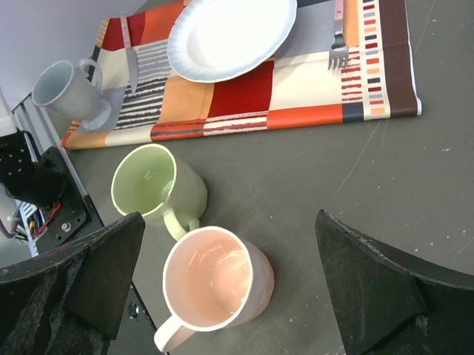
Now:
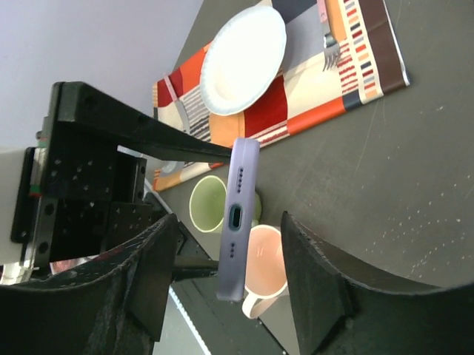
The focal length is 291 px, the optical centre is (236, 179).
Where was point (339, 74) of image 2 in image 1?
[341, 80]
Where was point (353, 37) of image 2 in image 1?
[366, 47]
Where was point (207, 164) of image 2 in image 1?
[148, 134]
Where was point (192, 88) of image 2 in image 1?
[154, 41]
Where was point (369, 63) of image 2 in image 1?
[378, 79]
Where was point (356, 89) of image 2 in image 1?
[360, 102]
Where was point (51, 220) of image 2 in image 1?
out of view
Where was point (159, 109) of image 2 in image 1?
[102, 50]
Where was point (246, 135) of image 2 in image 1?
[211, 114]
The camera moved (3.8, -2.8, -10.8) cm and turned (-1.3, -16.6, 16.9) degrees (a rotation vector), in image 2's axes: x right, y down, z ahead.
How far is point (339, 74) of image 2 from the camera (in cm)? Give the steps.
In image 1: (341, 80)
Lens distortion: small
Without the rotation = (341, 80) rotated by (1.3, 16.6, -16.9) degrees = (408, 13)
Disparity in x = 408 - 339 = 69 px
Pixels from centre = 408 - 236 = 172 px
Depth = (focal length * move right - pixels from centre * move ahead) / disparity = (291 * 3.8 - 172 * (-10.8)) / 69 = (1105.8 - (-1857.6)) / 69 = 2963.4 / 69 = 42.9 cm
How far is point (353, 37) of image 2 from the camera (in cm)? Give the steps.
In image 1: (366, 47)
Lens distortion: small
Without the rotation = (366, 47) rotated by (1.3, 16.6, -16.9) degrees = (429, -37)
Disparity in x = 429 - 353 = 76 px
Pixels from centre = 429 - 236 = 193 px
Depth = (focal length * move right - pixels from centre * move ahead) / disparity = (291 * 3.8 - 193 * (-10.8)) / 76 = (1105.8 - (-2084.4)) / 76 = 3190.2 / 76 = 42.0 cm
